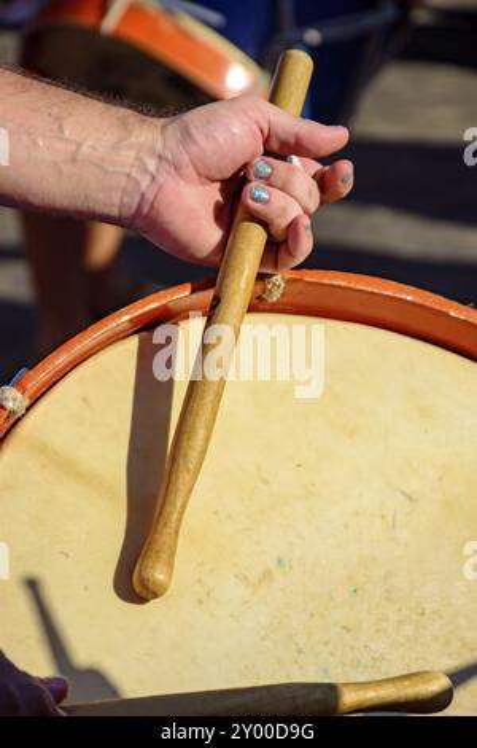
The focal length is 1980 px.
[INFO] the wooden drumstick at (210, 389) z distance from camera: 1155 millimetres
[INFO] pixel (54, 572) z distance from camera: 1134 millimetres
[INFO] pixel (415, 428) z distance from camera: 1194 millimetres
[INFO] pixel (35, 562) z distance from camera: 1137 millimetres
[INFO] pixel (16, 583) z distance from camera: 1130 millimetres
